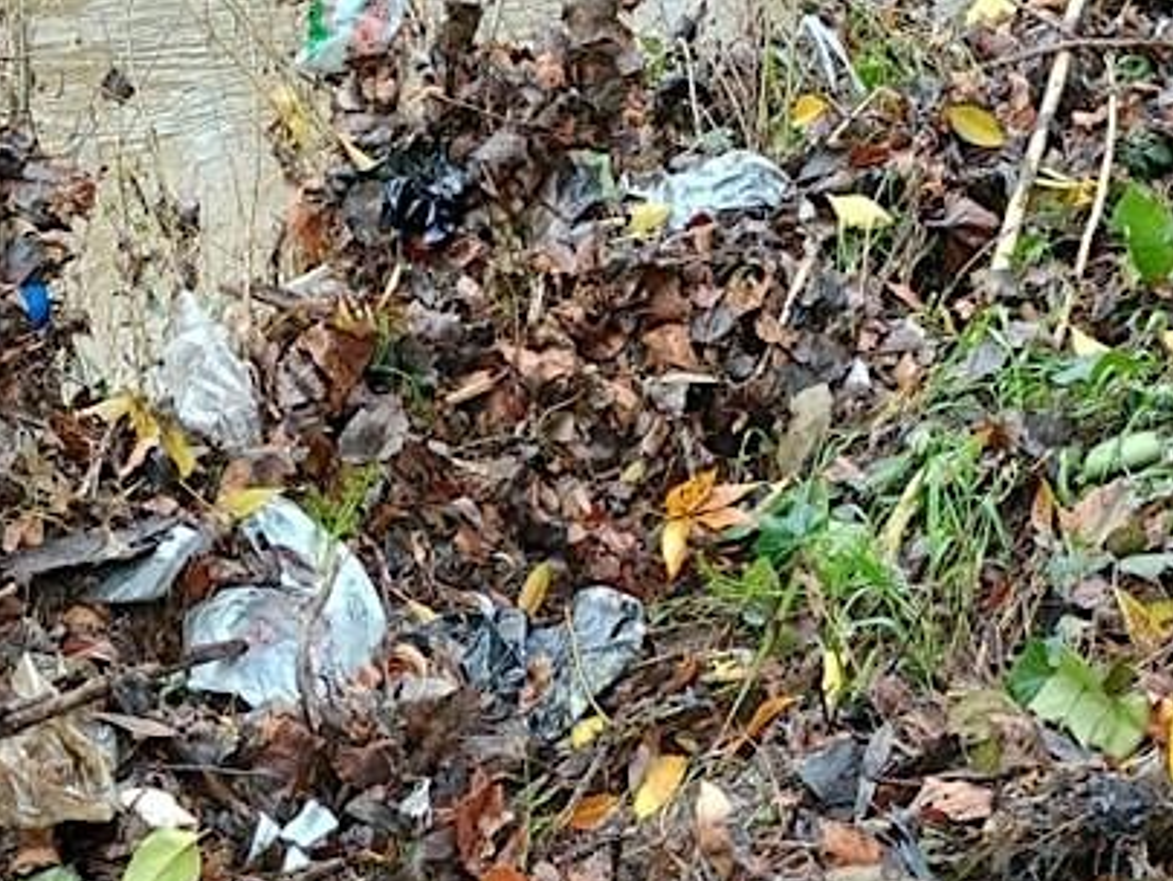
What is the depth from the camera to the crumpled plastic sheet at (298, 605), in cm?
263.3
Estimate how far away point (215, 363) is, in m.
2.938
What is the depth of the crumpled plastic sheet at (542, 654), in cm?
272.3
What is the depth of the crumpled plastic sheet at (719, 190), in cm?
345.5
